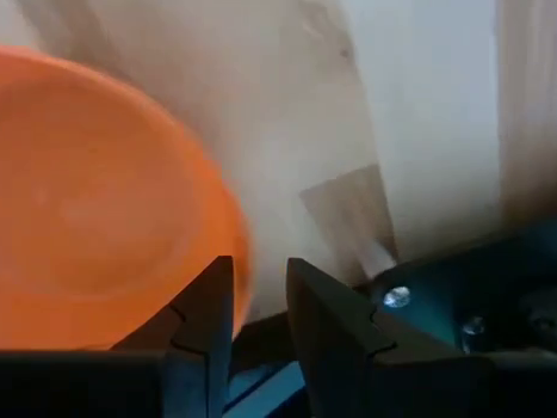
end effector line-up move for the glossy orange-red plastic mini bowl at (x=39, y=213): 80 millimetres to the left, 3 millimetres up
depth reading for the glossy orange-red plastic mini bowl at (x=39, y=213): 144 millimetres
